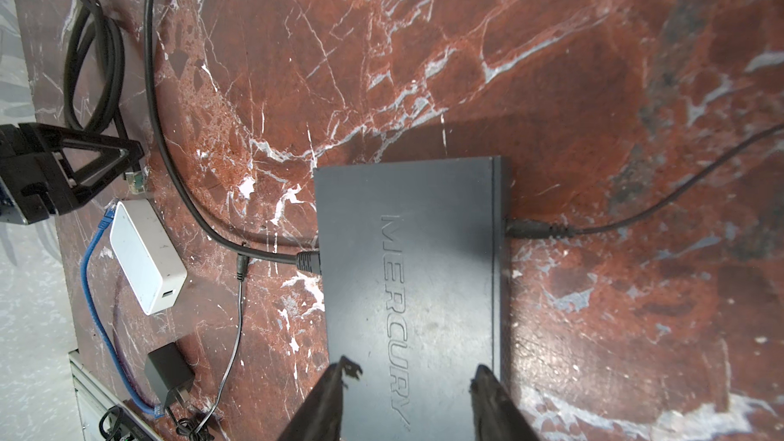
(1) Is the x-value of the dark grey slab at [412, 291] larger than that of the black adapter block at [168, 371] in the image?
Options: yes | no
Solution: yes
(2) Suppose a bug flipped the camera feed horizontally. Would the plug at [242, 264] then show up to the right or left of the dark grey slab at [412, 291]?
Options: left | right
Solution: right
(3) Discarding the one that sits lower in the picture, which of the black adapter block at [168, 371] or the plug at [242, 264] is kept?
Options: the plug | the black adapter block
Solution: the plug
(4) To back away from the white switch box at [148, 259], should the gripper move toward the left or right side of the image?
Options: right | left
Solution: right
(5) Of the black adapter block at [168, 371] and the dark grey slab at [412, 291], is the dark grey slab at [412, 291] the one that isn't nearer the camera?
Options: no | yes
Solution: no
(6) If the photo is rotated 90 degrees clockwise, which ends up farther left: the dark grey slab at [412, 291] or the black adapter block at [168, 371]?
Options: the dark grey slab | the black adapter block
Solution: the black adapter block
